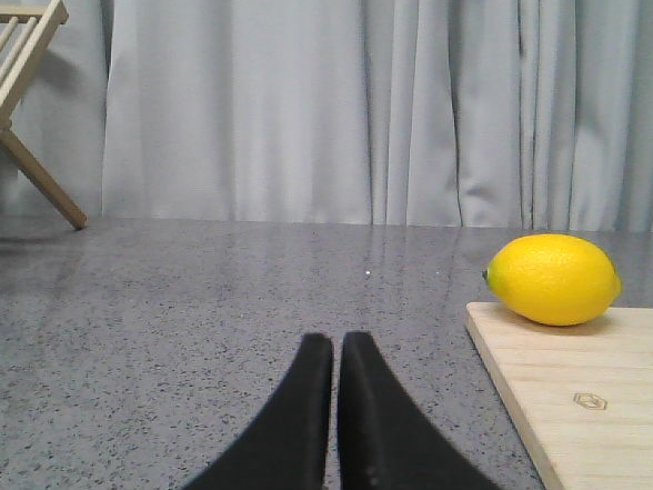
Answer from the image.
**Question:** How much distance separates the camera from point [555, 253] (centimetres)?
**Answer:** 37.3 cm

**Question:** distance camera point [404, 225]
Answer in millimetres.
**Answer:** 746 mm

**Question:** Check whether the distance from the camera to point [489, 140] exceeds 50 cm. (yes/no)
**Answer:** yes

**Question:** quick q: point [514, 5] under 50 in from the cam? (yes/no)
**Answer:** yes

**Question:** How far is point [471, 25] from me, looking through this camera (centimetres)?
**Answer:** 68.8 cm

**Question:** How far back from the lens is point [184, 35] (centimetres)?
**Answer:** 68.5 cm

